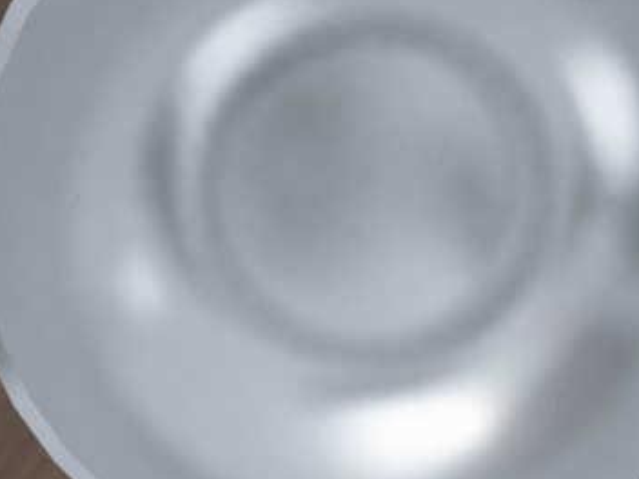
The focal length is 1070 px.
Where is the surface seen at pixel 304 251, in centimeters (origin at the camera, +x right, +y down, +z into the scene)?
(-0.3, 0.2, 20.1)

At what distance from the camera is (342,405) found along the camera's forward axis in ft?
0.674

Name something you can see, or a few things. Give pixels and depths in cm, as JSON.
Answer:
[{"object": "bowl", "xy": [373, 198], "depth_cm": 19.9}]

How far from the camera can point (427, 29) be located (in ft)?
0.626

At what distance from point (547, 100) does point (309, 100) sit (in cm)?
4.3

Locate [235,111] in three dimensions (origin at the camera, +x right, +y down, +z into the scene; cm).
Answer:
(-1.5, -2.3, 19.5)

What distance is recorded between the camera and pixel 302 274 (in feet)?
0.665

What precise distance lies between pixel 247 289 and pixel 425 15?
61 mm

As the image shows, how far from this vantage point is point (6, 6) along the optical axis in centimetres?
19.5

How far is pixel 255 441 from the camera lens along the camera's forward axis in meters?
0.200

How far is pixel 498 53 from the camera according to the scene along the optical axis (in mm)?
192

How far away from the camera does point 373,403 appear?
0.206 metres

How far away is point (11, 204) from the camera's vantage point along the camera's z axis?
0.176 meters
